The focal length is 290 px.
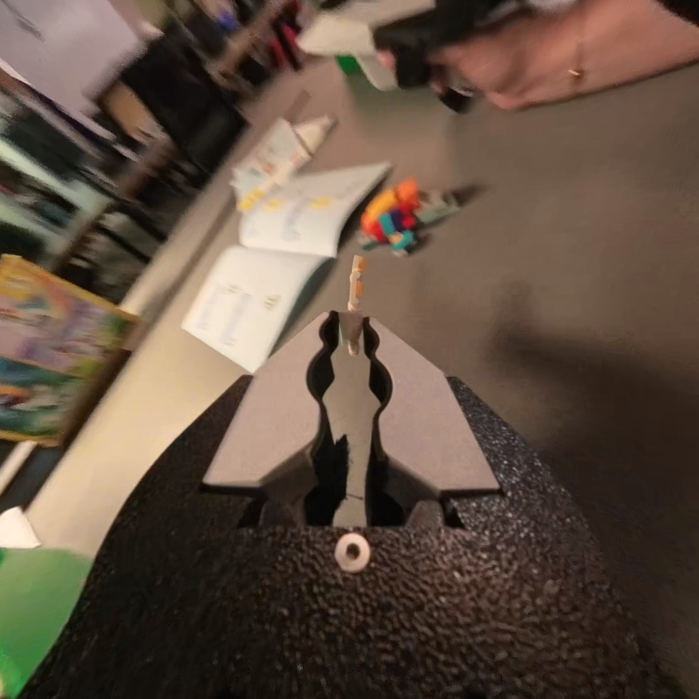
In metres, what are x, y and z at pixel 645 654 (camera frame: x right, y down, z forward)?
(0.093, 0.096, 0.092)

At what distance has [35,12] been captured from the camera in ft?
14.18

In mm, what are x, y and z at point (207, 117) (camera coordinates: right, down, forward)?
(-856, -1400, 1769)

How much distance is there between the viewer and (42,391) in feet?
1.18

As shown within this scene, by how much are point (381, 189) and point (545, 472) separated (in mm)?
289

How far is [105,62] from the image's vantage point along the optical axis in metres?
4.97

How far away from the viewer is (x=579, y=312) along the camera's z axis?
5.85 inches

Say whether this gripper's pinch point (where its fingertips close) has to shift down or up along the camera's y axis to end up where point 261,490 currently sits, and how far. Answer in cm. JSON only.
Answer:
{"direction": "down", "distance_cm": 4.5}

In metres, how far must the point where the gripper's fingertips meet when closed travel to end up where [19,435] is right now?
0.46

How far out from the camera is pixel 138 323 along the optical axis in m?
0.43

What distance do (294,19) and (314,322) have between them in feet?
21.99

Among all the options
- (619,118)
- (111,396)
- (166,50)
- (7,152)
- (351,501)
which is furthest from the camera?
(7,152)

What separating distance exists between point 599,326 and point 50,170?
2.29 m

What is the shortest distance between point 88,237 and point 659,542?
8.090 feet

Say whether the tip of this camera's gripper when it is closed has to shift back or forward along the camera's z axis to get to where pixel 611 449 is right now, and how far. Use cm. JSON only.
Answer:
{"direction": "back", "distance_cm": 3.3}

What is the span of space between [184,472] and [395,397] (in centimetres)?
5.7

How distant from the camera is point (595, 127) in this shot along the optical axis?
19.6 cm

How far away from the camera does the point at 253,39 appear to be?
7.398 ft

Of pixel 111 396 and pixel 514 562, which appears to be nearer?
pixel 514 562

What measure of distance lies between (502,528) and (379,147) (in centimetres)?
37.6

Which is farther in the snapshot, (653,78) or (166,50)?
(166,50)

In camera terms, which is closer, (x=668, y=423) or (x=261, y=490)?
(x=261, y=490)

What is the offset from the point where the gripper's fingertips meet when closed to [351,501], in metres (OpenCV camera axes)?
(0.001, 0.098, 0.009)

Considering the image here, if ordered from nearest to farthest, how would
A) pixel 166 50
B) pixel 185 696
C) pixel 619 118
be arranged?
pixel 185 696, pixel 619 118, pixel 166 50

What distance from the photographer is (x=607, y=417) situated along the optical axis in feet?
0.41

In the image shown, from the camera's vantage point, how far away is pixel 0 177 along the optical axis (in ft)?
12.74

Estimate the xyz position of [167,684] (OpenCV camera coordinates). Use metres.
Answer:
(-0.023, 0.043, 0.037)
